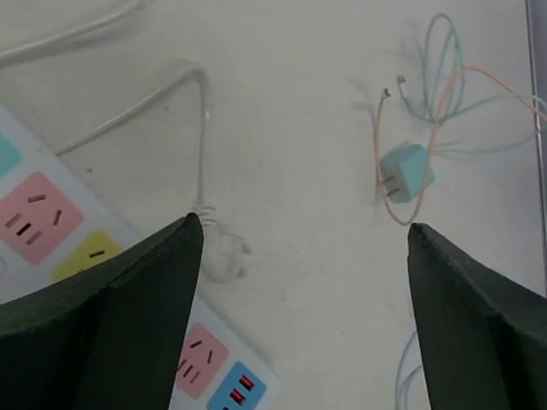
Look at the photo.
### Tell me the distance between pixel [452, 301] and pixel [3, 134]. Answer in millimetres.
228 mm

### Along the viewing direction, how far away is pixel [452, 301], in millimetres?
97 mm

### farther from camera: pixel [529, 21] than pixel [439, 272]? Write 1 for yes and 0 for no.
1

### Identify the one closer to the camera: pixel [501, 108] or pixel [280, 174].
pixel [280, 174]

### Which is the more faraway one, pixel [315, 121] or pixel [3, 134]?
pixel [315, 121]

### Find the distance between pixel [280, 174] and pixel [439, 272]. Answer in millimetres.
292 mm

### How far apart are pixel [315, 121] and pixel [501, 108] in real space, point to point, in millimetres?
326 mm

